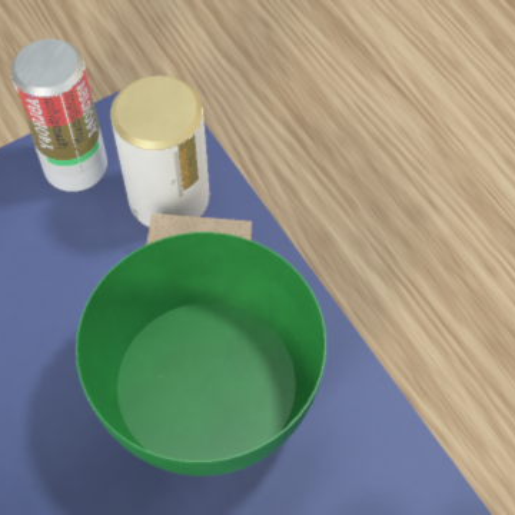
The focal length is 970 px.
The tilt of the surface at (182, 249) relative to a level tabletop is 86°.
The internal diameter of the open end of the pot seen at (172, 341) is 16.5 centimeters.
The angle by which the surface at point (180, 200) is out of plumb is 0°.
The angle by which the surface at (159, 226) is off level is 0°.
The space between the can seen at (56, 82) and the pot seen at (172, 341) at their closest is 11.5 centimeters.
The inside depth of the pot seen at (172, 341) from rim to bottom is 7.9 centimeters.
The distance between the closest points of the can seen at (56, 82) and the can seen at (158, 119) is 2.6 centimeters.
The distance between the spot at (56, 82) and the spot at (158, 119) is 7.7 centimeters.
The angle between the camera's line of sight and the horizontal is 61°.
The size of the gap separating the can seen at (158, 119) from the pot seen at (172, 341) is 5.0 centimeters.
